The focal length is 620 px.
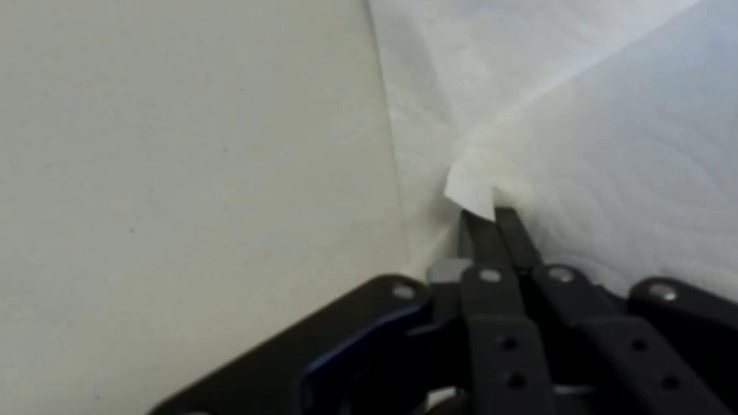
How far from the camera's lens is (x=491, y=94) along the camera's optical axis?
6.35 inches

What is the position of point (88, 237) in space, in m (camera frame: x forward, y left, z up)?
(0.169, 0.076, -0.008)

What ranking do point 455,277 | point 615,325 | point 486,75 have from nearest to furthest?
1. point 615,325
2. point 455,277
3. point 486,75

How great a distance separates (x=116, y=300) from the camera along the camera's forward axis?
17.6 cm

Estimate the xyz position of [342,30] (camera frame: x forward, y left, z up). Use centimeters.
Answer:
(15.4, 0.7, 4.4)

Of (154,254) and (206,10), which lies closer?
(206,10)

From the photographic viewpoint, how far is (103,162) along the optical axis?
162 millimetres

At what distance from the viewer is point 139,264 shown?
0.173 meters

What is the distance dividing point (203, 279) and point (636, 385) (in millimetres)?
122

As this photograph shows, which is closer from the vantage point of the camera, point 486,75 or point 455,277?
point 455,277

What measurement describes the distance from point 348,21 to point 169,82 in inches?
1.88

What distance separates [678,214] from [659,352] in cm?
8.1

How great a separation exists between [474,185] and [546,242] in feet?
0.082

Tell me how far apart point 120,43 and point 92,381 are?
0.328ft

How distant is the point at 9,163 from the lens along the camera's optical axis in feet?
0.530

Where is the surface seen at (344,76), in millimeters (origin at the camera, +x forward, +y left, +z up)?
(157, 6, 34)

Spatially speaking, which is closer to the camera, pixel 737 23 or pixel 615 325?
pixel 615 325

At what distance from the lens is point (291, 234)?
6.76 inches

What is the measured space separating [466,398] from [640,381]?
25 mm

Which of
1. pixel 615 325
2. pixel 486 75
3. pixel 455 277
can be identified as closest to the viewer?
pixel 615 325

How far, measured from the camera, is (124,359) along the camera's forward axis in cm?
18.3

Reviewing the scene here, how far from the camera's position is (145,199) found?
166 mm

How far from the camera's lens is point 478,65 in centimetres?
15.8
